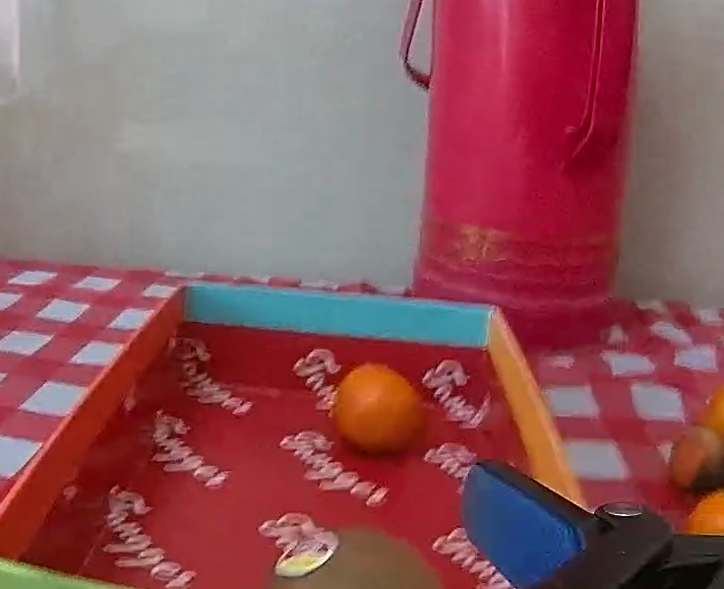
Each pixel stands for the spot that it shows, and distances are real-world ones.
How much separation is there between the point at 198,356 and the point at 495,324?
0.158 m

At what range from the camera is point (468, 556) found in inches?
10.83

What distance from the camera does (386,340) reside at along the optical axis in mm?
386

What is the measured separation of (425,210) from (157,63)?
264 mm

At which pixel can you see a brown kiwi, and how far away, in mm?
(363,577), 199 mm

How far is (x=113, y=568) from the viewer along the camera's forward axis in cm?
24.2

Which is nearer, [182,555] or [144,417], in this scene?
[182,555]

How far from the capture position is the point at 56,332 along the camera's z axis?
44.5 centimetres

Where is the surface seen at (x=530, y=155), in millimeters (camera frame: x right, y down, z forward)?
(106, -84, 441)

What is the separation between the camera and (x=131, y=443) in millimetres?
300

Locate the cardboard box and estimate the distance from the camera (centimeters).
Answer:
(78, 454), 23.7 centimeters

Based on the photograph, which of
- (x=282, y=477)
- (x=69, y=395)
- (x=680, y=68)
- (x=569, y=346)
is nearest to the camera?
(x=282, y=477)

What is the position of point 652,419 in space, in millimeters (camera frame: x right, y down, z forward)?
(169, 70, 396)

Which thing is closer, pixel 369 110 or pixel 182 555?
pixel 182 555

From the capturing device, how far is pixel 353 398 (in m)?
0.329

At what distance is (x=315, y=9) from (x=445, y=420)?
14.14 inches

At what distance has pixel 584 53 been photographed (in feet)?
1.357

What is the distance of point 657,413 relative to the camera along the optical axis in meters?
0.402

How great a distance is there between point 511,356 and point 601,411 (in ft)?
0.360
